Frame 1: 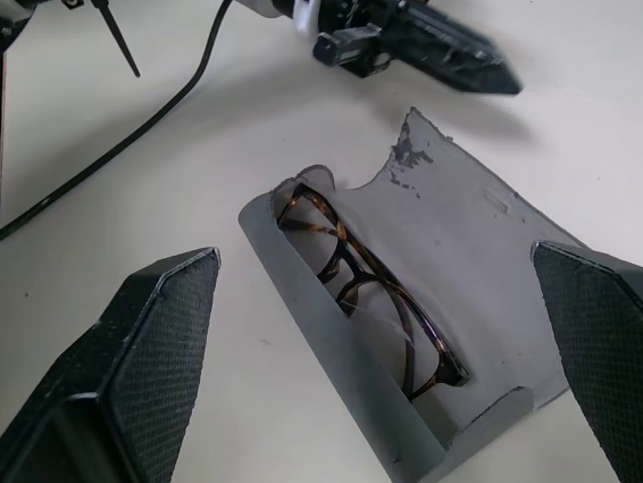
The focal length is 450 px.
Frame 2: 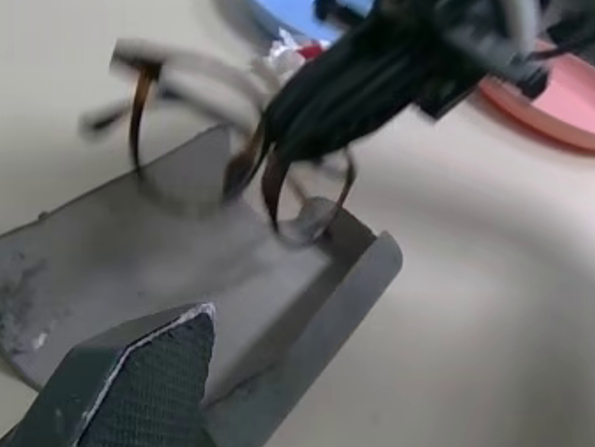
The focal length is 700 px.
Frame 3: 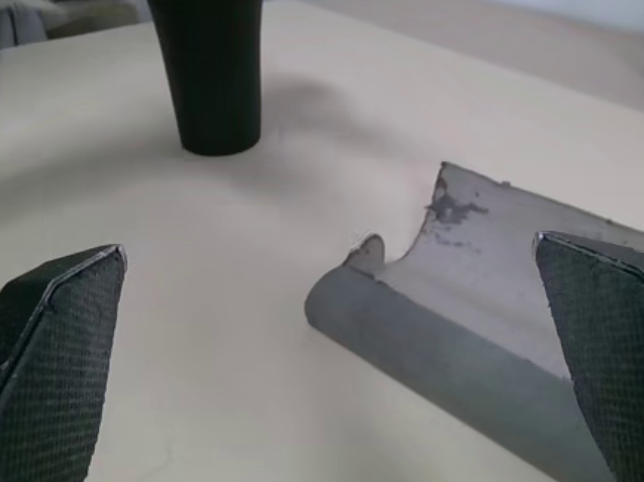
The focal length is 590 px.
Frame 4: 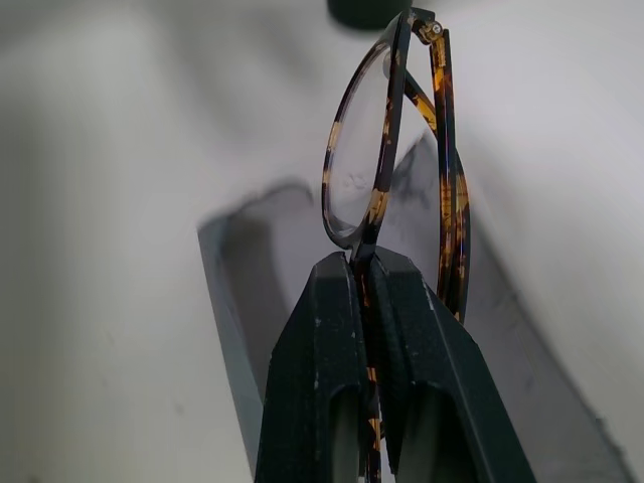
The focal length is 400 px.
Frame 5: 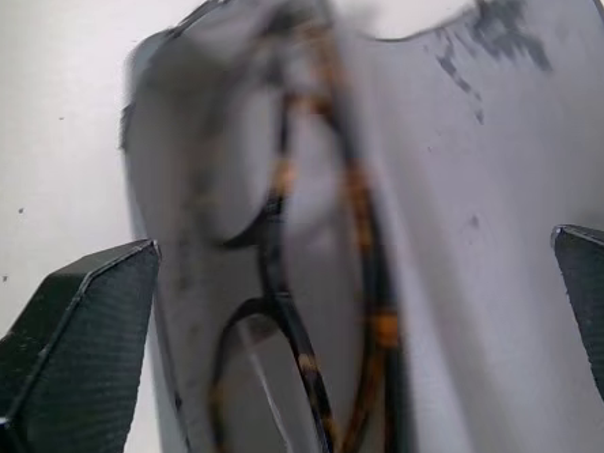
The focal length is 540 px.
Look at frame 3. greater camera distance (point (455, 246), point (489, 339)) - point (455, 246)
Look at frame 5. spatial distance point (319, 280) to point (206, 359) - 0.033 m
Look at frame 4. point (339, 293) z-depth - 0.073 m
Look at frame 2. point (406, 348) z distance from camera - 0.314 m
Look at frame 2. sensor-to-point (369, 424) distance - 0.274 m
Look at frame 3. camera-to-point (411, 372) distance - 0.246 m
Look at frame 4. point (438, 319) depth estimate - 0.067 m
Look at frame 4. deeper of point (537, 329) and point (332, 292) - point (537, 329)
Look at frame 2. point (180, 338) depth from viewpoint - 0.093 m
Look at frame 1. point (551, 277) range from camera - 0.093 m
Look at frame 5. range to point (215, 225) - 0.132 m
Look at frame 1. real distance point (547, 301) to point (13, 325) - 0.258 m
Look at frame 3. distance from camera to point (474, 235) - 0.324 m
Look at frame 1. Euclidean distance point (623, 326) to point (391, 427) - 0.111 m
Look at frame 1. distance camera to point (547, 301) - 0.095 m
